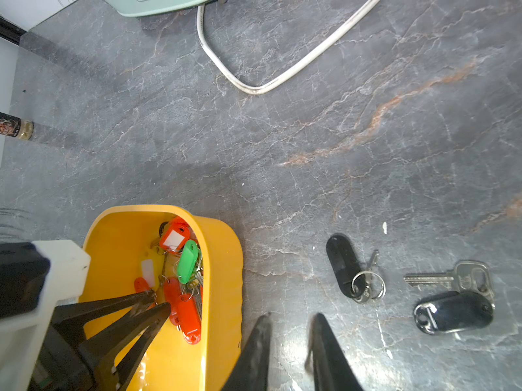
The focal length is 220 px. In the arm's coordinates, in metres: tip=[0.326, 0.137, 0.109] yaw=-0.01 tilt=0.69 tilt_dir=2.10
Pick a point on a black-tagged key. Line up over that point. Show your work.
Black-tagged key: at (343, 264)
Going straight down, the gripper lands at: (338, 272)
Error right in the image ≈ 0.005 m
Error up in the image ≈ 0.007 m
Image right, in the arm's axes = (cos(yaw), sin(yaw)) = (cos(-0.01), sin(-0.01)) = (1.000, -0.010)
Image up, in the arm's axes = (-sin(yaw), cos(yaw)) = (0.010, 1.000)
Move = error right × image right + error up × image up = 0.005 × (1.000, -0.010) + 0.007 × (0.010, 1.000) = (0.005, 0.007) m
New position = tip + move = (0.326, 0.137) + (0.005, 0.007) = (0.331, 0.144) m
Distance to move = √(0.005² + 0.007²) = 0.009 m
Lined up before moving (within 0.02 m)? 0.009 < 0.02, so yes
